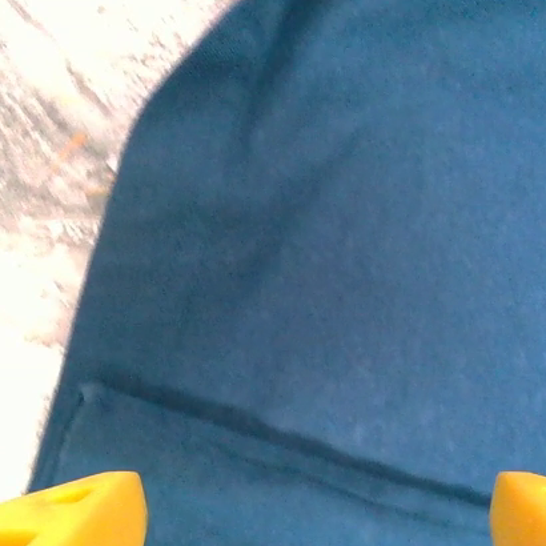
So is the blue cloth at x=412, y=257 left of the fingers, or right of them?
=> right
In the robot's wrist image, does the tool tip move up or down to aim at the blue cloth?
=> up
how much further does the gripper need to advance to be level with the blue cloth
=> approximately 8.8 cm
